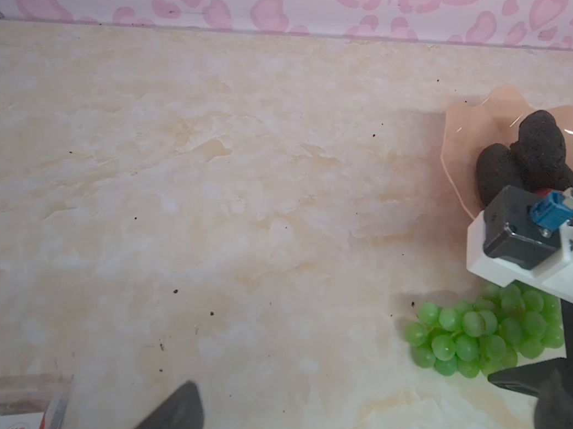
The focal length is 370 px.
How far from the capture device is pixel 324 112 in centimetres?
48.0

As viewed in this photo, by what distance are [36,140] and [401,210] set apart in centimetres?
38.7

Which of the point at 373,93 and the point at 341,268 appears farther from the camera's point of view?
the point at 373,93

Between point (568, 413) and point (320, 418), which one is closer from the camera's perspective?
point (568, 413)

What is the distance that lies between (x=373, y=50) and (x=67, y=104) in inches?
16.01

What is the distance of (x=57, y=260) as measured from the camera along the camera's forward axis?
371 millimetres

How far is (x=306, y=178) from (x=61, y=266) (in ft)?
0.76

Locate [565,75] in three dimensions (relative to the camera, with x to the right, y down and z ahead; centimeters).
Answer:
(49.2, -23.1, 55.3)

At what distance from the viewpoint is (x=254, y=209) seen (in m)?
0.40

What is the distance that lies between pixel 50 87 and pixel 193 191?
0.22m

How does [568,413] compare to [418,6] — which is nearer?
[568,413]

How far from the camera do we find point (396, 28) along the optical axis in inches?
23.66

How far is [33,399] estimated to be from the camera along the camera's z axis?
0.30 meters

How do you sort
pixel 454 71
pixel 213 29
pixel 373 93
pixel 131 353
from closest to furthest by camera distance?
pixel 131 353
pixel 373 93
pixel 454 71
pixel 213 29

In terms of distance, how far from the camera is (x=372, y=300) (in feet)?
1.13

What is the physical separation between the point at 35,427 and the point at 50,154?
0.25 metres

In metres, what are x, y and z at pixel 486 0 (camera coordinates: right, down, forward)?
(0.343, -0.347, 0.561)

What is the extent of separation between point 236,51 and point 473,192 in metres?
0.37

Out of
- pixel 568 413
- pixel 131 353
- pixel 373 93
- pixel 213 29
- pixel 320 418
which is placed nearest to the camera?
pixel 568 413

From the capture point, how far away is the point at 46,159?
1.410ft

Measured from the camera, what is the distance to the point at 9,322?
1.126 feet

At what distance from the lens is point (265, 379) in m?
0.31

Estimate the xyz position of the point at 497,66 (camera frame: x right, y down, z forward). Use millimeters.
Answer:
(359, -238, 557)
